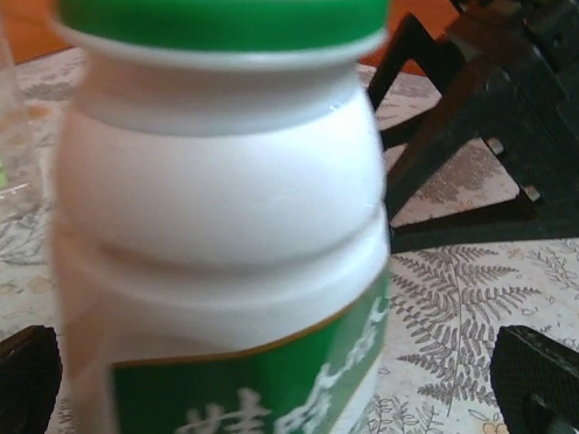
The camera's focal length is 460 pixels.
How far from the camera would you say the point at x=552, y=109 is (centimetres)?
13.3 centimetres from the camera.

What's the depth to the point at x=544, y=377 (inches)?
That's 3.1 inches.

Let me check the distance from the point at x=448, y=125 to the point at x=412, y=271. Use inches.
Roughly 6.7 inches.

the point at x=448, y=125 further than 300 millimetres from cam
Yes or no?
no

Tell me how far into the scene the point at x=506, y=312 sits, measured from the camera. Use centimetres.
Maybe 27.3 centimetres.

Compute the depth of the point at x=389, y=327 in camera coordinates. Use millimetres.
I'd say 257 millimetres.

